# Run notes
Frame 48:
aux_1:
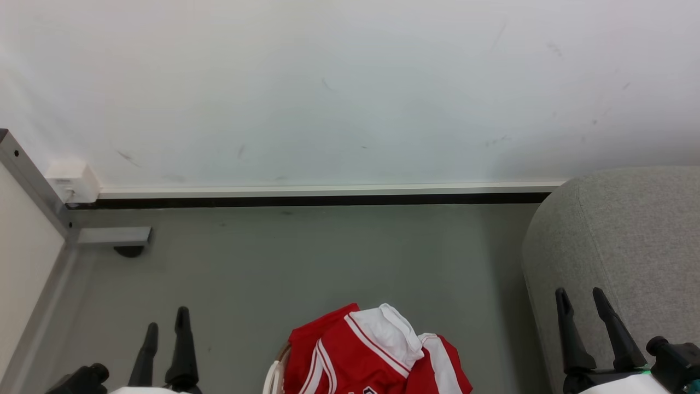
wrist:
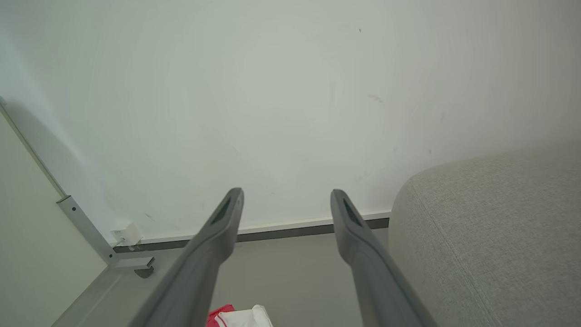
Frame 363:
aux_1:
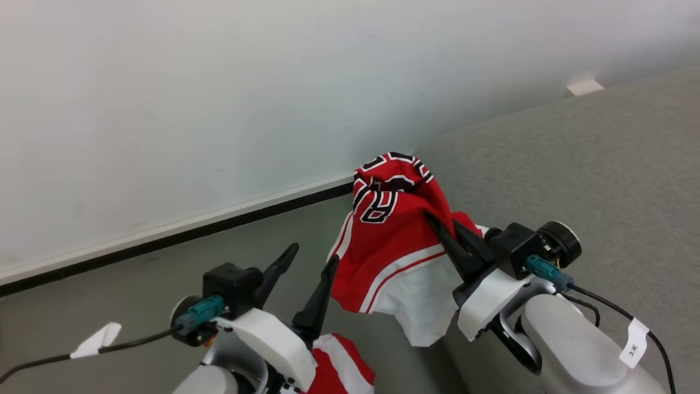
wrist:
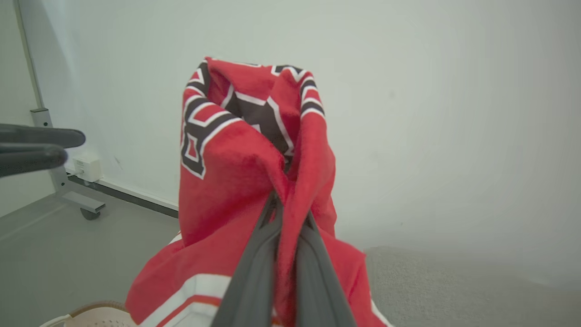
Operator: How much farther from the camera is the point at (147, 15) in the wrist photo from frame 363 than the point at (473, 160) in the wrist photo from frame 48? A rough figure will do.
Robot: 22 cm
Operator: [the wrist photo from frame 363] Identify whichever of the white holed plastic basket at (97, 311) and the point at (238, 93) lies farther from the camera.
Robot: The white holed plastic basket at (97, 311)
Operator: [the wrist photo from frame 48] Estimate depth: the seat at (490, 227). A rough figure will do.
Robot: 25 cm
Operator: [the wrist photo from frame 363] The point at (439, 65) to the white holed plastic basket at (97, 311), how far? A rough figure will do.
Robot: 88 cm
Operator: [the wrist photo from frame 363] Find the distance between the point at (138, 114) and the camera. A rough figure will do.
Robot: 73 cm
